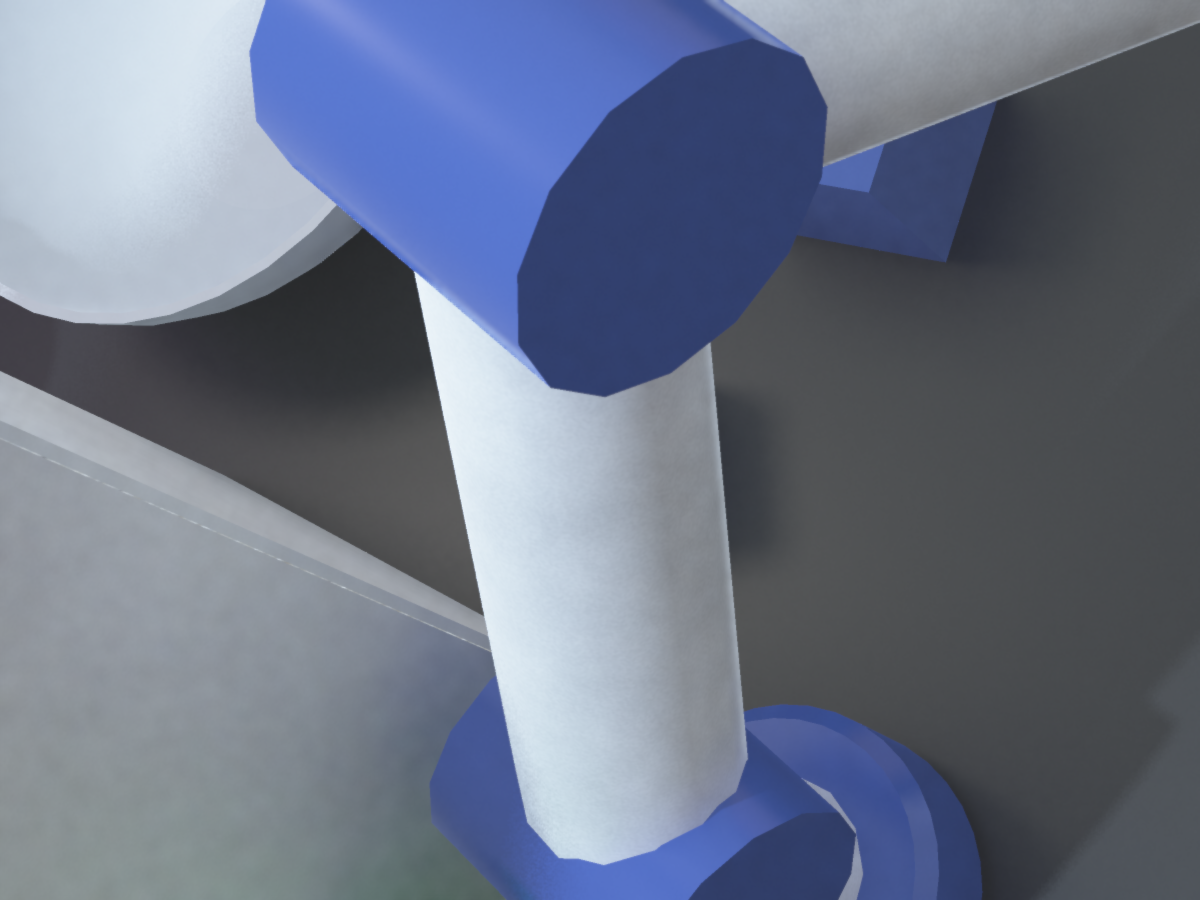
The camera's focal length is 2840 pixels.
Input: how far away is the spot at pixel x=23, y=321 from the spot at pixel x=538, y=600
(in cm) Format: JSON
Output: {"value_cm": 39.1}
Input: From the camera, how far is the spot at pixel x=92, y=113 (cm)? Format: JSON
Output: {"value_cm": 83.6}
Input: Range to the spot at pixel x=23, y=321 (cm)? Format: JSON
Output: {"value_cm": 84.6}
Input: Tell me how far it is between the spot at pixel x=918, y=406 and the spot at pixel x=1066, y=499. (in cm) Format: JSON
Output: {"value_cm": 4.7}
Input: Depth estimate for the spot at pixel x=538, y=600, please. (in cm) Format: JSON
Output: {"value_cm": 49.6}
